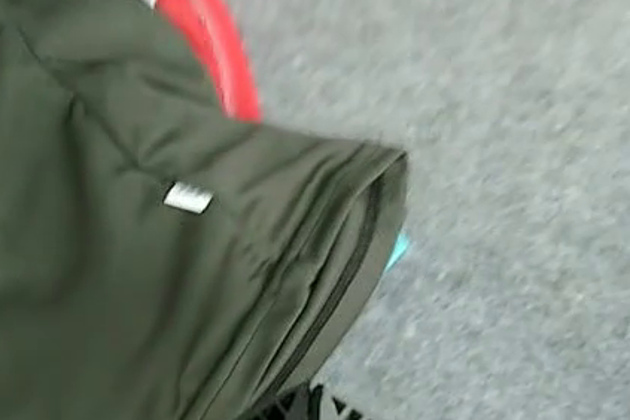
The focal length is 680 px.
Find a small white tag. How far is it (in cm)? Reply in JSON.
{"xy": [186, 197], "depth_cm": 27.2}
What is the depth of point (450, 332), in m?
0.261
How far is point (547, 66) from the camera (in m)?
0.295
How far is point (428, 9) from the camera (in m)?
0.311
